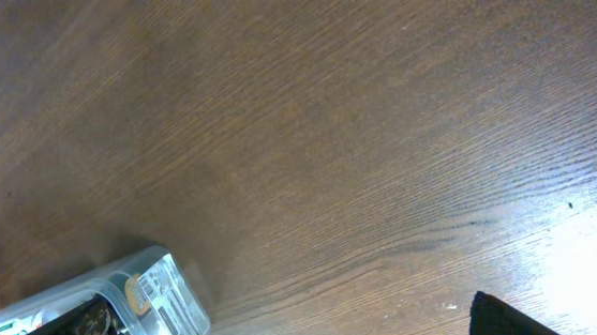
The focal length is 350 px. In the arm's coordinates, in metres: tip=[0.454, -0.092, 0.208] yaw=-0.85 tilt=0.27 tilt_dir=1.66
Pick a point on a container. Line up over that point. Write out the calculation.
Container: at (140, 283)
Going straight down, the gripper lands at: (334, 167)
Error right in the image ~ -0.151 m
Error up in the image ~ -0.093 m
Image right, in the arm's axes = (cos(yaw), sin(yaw)) = (cos(-0.85), sin(-0.85)) = (0.660, -0.751)
Image up, in the arm's axes = (-sin(yaw), cos(yaw)) = (0.751, 0.660)
Move = error right * image right + error up * image up = -0.151 * (0.660, -0.751) + (-0.093) * (0.751, 0.660) = (-0.170, 0.052) m
Target = tip + move = (0.454, -0.092) + (-0.170, 0.052) = (0.284, -0.040) m
Distance to move = sqrt((-0.170)**2 + 0.052**2) = 0.178 m
Lined up before the move (within 0.02 m)? 0.178 >= 0.02, so no
